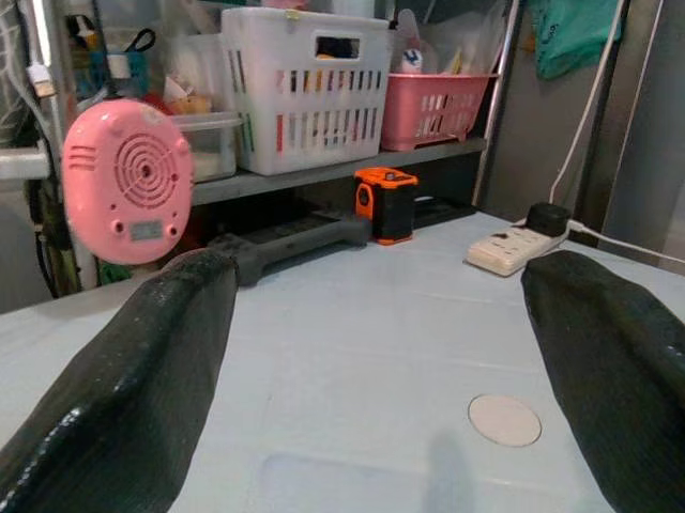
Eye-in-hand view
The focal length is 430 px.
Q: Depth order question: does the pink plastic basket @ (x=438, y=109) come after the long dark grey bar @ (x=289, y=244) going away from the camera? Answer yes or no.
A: yes
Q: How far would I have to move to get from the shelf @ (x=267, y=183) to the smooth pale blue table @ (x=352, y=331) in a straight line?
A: 25.5 centimeters
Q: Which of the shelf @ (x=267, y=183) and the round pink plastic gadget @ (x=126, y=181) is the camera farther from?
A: the shelf
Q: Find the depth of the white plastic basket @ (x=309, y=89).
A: 54.7 centimeters
